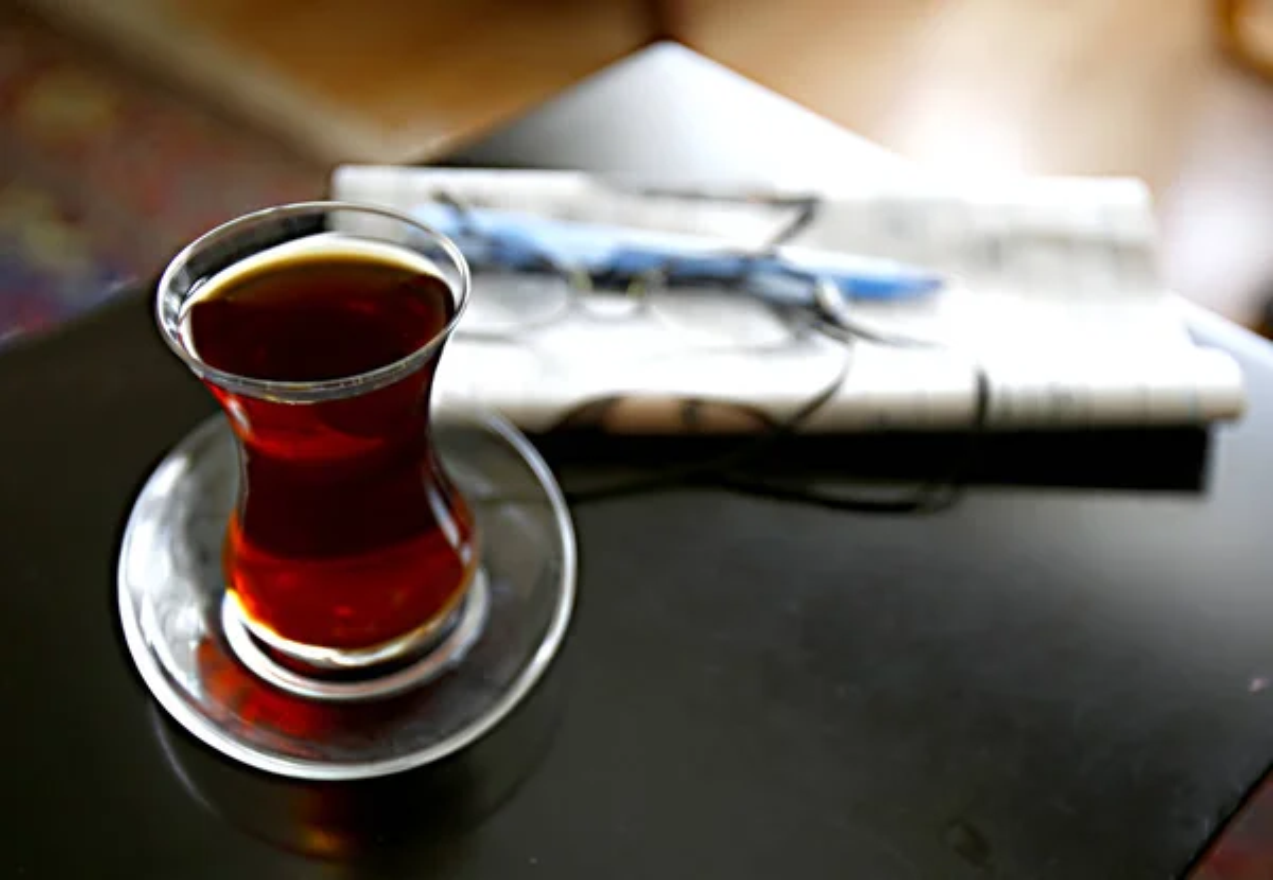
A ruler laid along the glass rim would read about 70 mm.
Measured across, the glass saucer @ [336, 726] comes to 115 mm.
